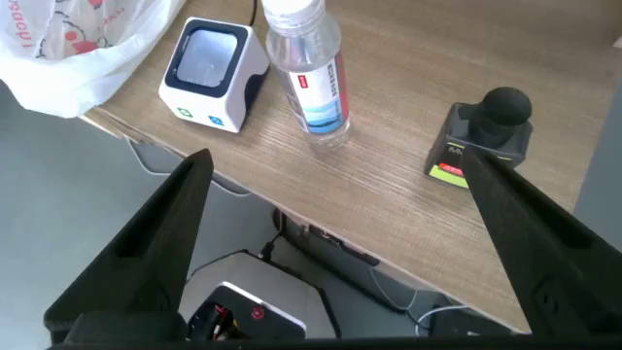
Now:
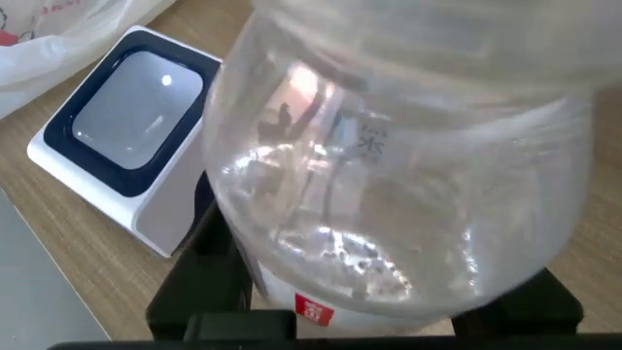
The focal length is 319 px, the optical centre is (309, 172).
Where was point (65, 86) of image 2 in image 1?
[142, 65]
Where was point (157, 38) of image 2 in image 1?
[204, 21]
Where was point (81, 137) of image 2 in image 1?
[183, 79]
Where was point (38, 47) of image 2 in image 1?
[131, 42]
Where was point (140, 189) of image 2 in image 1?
[224, 91]
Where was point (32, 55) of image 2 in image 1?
[129, 48]
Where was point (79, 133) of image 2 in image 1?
[181, 77]
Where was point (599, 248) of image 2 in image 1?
[443, 77]
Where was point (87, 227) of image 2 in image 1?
[190, 132]
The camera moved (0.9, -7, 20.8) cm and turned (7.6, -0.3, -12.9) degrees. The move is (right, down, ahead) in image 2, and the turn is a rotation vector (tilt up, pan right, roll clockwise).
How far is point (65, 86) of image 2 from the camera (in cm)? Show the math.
In image 1: (142, 65)
Lens distortion: small
Corrected for the turn = (142, 65) rotated by (-7.6, 0.3, 12.9) degrees = (173, 78)
Parallax in x = 173 − 65 = 108 px
Pixels from centre = 173 − 309 = -136 px
Depth = (focal length × move right − pixels from centre × move ahead) / parallax = (319 × 0.9 − (-136) × 20.8) / 108 = (287.1 − (-2828.8)) / 108 = 3115.9 / 108 = 28.9 cm
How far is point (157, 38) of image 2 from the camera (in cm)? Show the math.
In image 1: (204, 21)
Lens distortion: small
Corrected for the turn = (204, 21) rotated by (-7.6, 0.3, 12.9) degrees = (241, 52)
Parallax in x = 241 − 157 = 84 px
Pixels from centre = 241 − 309 = -68 px
Depth = (focal length × move right − pixels from centre × move ahead) / parallax = (319 × 0.9 − (-68) × 20.8) / 84 = (287.1 − (-1414.4)) / 84 = 1701.5 / 84 = 20.3 cm
